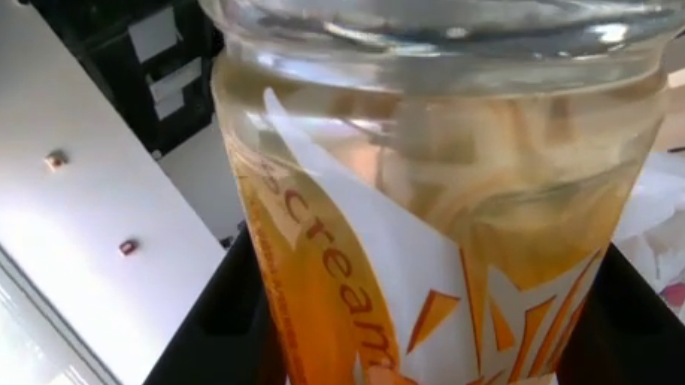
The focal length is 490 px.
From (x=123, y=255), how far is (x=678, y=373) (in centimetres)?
317.4

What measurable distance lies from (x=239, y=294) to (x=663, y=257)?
576mm

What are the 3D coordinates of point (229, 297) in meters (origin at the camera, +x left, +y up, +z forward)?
(0.020, -0.019, 0.089)

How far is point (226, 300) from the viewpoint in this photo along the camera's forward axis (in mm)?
88

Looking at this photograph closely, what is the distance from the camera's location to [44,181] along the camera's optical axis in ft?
9.393

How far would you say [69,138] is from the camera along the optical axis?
9.512 ft

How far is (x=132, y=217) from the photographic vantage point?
2.955 meters

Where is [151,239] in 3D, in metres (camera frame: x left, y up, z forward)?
(1.120, -0.281, 2.976)

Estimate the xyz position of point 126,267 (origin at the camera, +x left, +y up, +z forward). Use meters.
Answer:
(1.251, -0.442, 2.934)

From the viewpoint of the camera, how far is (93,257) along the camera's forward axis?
2901 mm

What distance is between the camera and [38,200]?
2850 millimetres

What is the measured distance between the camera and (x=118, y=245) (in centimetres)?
293.2

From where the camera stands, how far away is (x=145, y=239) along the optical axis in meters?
2.968

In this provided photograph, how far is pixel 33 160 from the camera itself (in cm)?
286.0

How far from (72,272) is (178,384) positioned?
3.194 metres

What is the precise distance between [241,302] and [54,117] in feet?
10.649
